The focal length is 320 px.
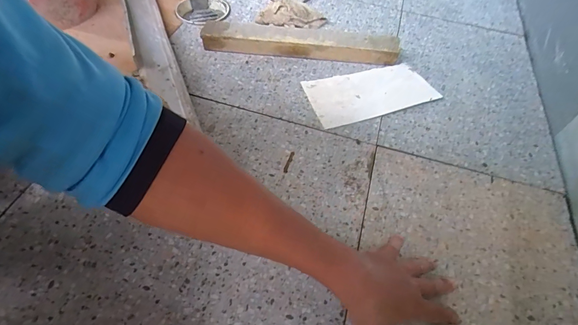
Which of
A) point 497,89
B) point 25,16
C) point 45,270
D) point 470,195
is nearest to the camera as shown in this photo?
point 25,16

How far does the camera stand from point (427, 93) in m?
0.661

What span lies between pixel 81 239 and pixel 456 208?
0.555m

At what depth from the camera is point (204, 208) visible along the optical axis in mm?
259

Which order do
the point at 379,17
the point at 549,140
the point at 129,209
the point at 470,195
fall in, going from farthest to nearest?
the point at 379,17, the point at 549,140, the point at 470,195, the point at 129,209

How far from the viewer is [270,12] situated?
0.763 metres

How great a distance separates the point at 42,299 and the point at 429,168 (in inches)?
23.32

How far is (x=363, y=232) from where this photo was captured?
476 mm

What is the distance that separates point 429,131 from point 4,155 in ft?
1.976

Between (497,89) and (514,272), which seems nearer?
(514,272)

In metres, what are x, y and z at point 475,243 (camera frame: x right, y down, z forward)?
(0.275, 0.119, 0.474)

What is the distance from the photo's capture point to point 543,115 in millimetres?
658

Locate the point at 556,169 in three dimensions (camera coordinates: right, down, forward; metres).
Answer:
(0.479, 0.012, 0.575)

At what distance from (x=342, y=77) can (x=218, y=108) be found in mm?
268

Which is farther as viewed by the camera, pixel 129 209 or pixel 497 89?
pixel 497 89

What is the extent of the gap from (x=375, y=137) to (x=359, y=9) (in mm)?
446

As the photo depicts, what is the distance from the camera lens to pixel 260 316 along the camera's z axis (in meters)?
0.401

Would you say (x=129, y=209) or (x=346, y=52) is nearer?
(x=129, y=209)

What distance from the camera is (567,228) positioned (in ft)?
1.641

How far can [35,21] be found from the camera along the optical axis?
0.630ft

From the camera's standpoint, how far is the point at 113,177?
23.5 cm

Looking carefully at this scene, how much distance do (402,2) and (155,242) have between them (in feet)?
2.934

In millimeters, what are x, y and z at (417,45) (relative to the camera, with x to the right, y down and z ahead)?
(311, -282, 775)
